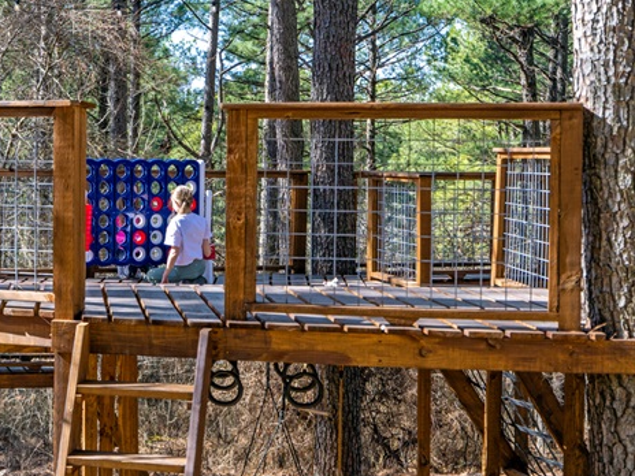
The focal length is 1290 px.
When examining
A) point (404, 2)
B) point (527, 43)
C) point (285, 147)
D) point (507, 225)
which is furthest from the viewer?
point (404, 2)

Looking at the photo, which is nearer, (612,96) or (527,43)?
(612,96)

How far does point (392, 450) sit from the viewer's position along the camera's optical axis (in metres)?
16.1

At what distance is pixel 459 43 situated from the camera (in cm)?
2169

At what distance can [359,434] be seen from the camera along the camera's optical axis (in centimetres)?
1166

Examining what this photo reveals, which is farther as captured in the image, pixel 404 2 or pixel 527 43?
pixel 404 2

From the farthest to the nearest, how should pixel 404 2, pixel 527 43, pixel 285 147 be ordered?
pixel 404 2
pixel 527 43
pixel 285 147

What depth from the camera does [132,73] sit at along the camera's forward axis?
17.5 metres

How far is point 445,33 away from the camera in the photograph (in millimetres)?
23510

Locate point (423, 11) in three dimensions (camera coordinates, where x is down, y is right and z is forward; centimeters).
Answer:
(-322, 148, 1867)

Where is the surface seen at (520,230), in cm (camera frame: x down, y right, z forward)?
(-6, 149, 990)

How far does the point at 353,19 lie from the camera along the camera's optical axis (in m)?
11.8

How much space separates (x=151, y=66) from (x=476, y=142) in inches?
409

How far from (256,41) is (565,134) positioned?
20.8m

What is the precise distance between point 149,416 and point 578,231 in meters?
11.9

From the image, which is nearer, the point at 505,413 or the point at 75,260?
the point at 75,260

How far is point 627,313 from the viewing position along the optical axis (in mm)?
6150

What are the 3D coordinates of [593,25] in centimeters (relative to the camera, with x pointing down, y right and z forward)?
(-100, 128, 629)

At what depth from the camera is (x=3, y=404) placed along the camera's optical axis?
17805 mm

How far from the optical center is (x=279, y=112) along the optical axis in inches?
229

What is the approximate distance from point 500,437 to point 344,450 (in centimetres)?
266

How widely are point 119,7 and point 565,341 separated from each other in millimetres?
15817

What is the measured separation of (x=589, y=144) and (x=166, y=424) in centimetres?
1163
